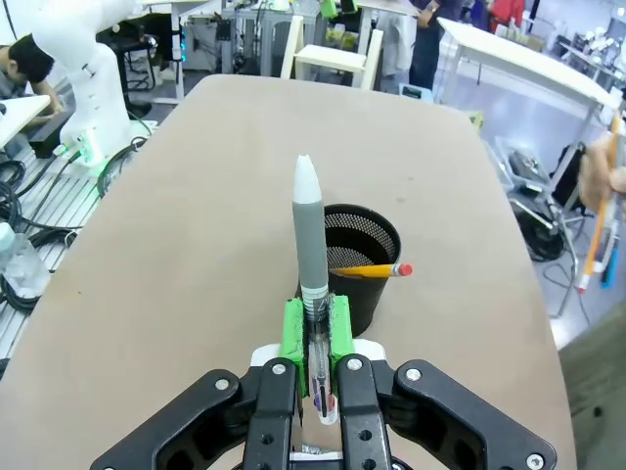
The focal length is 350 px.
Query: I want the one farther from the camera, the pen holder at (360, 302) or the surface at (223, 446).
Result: the pen holder at (360, 302)
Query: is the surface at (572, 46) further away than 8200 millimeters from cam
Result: nope
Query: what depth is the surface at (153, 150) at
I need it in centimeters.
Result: 50.4 centimeters
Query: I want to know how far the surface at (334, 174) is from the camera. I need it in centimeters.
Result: 49.6 centimeters
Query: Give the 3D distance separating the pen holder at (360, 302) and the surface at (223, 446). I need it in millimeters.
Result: 202 millimeters
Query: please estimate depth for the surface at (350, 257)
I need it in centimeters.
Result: 34.2 centimeters
